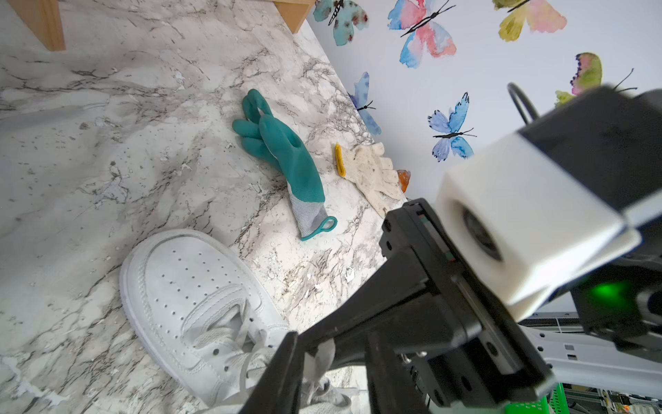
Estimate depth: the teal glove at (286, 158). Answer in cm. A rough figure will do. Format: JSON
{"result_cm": 31}
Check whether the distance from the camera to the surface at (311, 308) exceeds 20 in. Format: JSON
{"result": false}
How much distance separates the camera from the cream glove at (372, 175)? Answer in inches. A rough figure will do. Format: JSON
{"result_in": 19}
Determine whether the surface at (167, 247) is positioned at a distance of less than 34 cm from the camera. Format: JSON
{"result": true}
